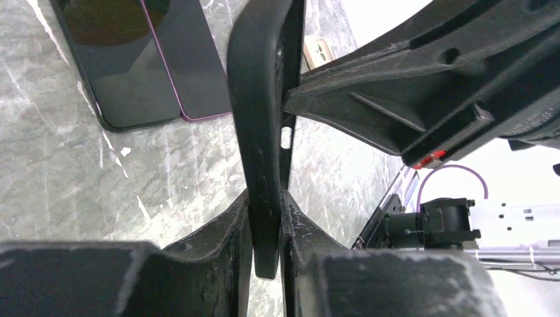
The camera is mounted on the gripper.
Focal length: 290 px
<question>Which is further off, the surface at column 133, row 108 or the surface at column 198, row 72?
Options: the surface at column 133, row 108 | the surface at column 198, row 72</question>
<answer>the surface at column 198, row 72</answer>
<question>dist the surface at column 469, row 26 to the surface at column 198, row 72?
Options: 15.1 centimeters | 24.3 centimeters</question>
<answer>24.3 centimeters</answer>
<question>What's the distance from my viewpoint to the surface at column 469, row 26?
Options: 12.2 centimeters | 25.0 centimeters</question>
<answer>12.2 centimeters</answer>
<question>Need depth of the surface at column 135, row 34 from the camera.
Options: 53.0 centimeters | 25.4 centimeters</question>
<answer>25.4 centimeters</answer>
